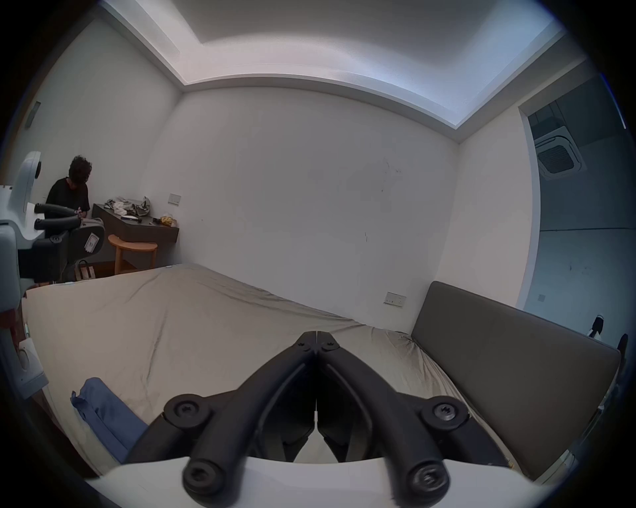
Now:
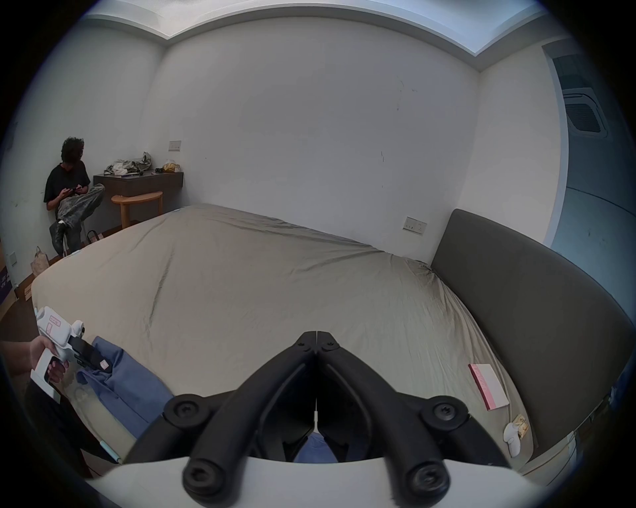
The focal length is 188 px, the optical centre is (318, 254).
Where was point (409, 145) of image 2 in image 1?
[391, 225]
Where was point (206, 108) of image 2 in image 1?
[208, 170]
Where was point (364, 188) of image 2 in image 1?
[347, 266]
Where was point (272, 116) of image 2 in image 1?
[268, 191]
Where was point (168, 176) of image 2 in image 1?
[164, 229]
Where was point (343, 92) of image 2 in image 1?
[333, 173]
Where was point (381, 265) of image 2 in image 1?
[362, 339]
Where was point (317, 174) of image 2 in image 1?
[305, 251]
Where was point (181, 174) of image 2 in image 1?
[176, 230]
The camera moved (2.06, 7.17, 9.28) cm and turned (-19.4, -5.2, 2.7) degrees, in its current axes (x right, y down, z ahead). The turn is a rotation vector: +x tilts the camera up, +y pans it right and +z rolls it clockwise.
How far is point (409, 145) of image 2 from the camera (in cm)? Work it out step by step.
Match in image 1: (391, 225)
Lens distortion: too large to triangulate
Depth ≈ 107.2 cm
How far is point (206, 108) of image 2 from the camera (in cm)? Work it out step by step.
Match in image 1: (208, 170)
Lens distortion: too large to triangulate
Depth ≈ 108.1 cm
